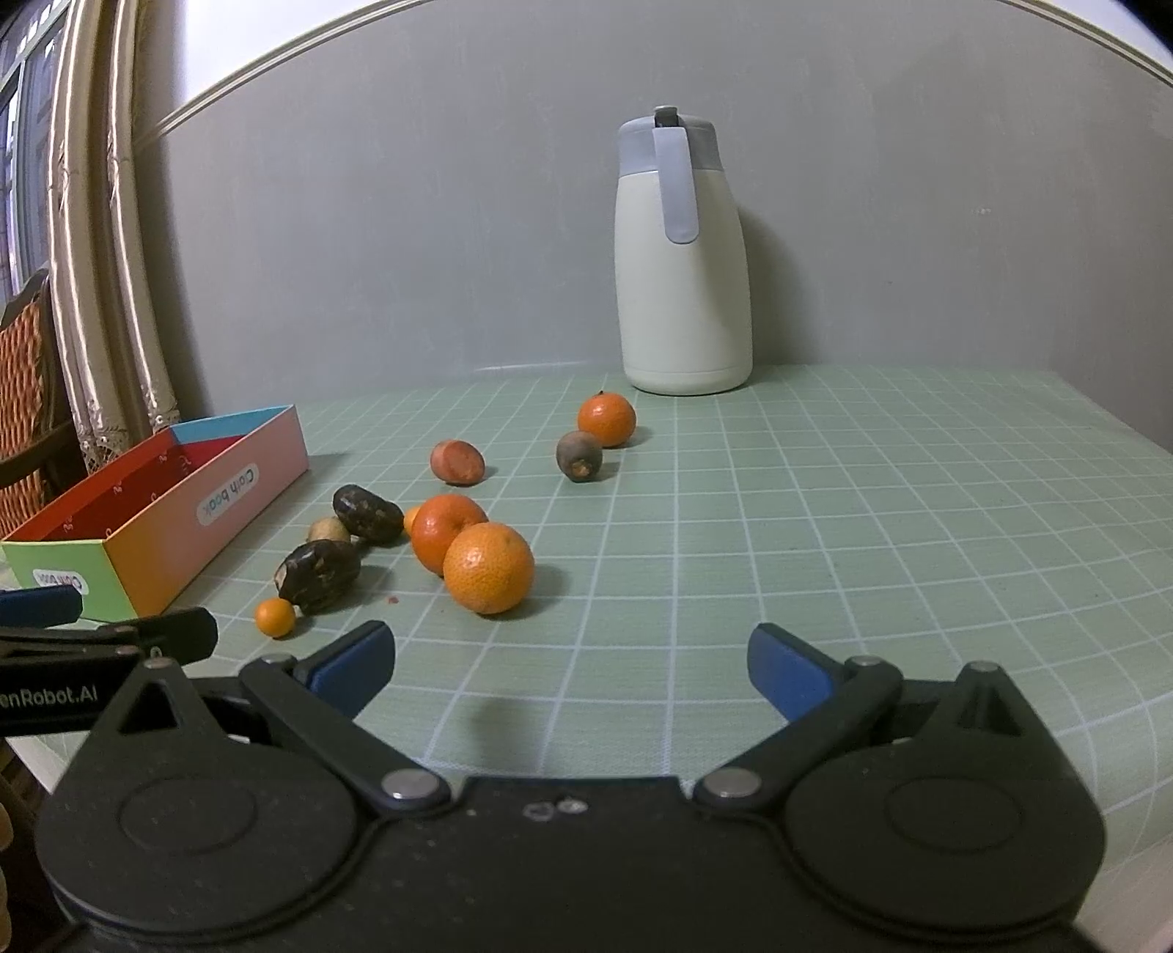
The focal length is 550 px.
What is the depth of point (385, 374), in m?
0.688
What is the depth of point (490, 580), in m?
0.217
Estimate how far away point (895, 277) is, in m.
0.503
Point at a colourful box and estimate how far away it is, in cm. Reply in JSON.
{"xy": [136, 531], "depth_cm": 23.5}
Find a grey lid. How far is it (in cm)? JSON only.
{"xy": [637, 146], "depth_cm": 41.0}
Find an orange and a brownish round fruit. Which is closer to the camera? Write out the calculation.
Orange: at (490, 561), depth ≈ 21.8 cm
Brownish round fruit: at (458, 461), depth ≈ 35.6 cm
Comparison: 21.8 < 35.6
Answer: orange
